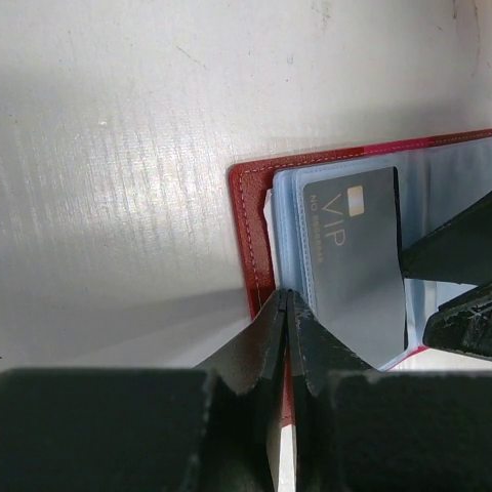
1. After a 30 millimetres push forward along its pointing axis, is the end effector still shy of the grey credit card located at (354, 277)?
no
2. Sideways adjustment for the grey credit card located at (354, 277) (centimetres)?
right 2.8 centimetres
